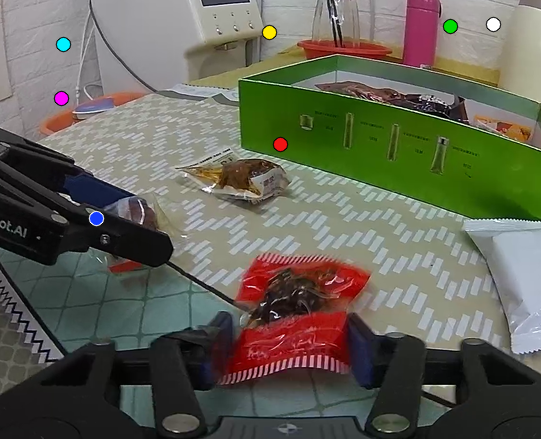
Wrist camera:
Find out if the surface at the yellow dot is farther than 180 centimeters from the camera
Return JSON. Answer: {"value": false}
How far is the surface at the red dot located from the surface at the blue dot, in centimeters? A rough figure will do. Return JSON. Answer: {"value_cm": 21}
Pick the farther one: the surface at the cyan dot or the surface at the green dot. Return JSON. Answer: {"value": "surface at the cyan dot"}
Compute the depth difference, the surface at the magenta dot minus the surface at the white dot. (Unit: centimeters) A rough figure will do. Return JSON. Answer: {"value_cm": 40}
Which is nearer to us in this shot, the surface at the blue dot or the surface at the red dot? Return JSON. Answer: {"value": "surface at the blue dot"}
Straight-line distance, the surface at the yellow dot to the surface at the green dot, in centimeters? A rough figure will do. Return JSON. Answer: {"value_cm": 46}
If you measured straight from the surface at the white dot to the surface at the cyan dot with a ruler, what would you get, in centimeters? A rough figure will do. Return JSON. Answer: {"value_cm": 114}
